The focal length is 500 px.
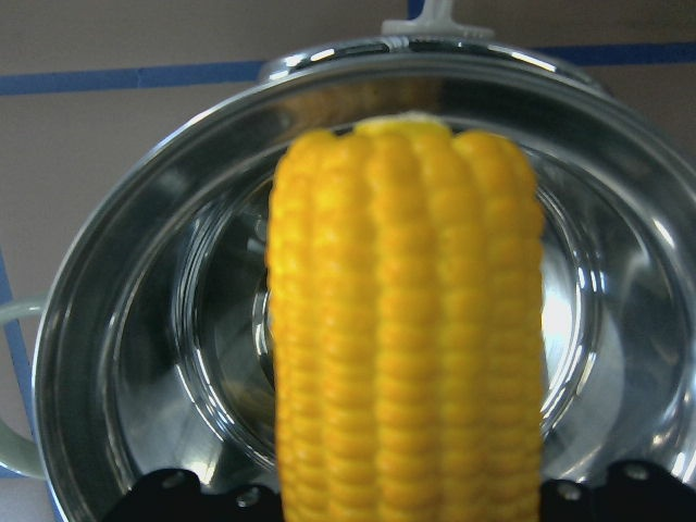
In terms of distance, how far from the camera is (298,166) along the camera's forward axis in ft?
0.30

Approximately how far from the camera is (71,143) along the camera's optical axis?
0.872ft

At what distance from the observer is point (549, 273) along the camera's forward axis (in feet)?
0.75

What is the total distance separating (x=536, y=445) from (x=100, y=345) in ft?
0.43

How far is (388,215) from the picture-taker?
8.4cm

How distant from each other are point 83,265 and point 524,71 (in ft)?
0.43

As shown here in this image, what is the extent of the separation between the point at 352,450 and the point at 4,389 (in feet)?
1.02

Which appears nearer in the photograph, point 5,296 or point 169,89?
point 169,89

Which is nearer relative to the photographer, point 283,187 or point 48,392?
point 283,187

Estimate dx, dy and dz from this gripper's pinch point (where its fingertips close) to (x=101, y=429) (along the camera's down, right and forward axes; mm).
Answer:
(-2, -96, 8)

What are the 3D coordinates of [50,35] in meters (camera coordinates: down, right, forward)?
(-0.112, -0.151, 0.250)

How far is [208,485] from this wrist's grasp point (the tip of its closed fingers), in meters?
0.12

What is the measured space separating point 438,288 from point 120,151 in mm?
236

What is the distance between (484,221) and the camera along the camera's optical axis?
8.8cm

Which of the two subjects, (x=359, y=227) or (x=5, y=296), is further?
(x=5, y=296)

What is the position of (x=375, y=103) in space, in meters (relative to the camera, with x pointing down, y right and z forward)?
(-0.041, 0.006, 0.132)

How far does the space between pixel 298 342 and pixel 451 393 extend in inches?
1.13

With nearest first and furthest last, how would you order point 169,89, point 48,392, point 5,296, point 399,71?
1. point 399,71
2. point 48,392
3. point 169,89
4. point 5,296

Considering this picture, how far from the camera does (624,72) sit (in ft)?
0.83

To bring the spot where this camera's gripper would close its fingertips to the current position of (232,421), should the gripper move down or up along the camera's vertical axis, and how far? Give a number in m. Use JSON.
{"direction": "down", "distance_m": 0.024}

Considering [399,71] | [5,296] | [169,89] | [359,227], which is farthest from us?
[5,296]

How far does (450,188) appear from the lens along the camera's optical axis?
8.6 centimetres

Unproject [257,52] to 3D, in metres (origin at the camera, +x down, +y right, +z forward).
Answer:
(-0.104, -0.048, 0.253)

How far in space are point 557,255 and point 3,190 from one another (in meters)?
0.29

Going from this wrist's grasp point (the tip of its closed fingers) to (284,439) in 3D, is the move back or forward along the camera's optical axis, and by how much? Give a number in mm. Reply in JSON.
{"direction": "back", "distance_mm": 63}

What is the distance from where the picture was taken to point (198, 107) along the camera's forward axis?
0.26 metres

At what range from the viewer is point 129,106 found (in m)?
0.26
